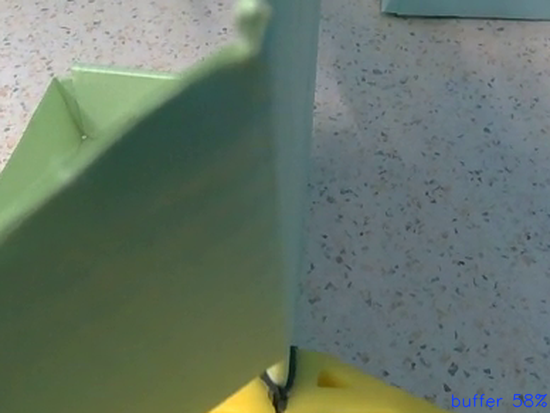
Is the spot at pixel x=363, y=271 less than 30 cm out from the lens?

yes

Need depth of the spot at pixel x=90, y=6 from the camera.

The spot at pixel x=90, y=6 sits 30.7 cm from the camera.

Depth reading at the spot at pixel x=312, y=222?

The range from the camera to the spot at pixel x=312, y=222 is 23.7 cm.

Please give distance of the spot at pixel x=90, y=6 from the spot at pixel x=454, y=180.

The distance of the spot at pixel x=90, y=6 from the spot at pixel x=454, y=180 is about 21.9 cm.

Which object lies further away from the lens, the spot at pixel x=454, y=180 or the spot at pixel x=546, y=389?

Measured from the camera, the farther of the spot at pixel x=454, y=180 and the spot at pixel x=546, y=389 is the spot at pixel x=454, y=180.

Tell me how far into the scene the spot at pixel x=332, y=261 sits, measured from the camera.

The spot at pixel x=332, y=261 sits 22.7 cm from the camera.

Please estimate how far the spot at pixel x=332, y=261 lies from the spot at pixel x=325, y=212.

The distance of the spot at pixel x=332, y=261 from the spot at pixel x=325, y=212 is about 2.4 cm.

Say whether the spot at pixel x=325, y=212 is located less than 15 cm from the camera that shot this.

no

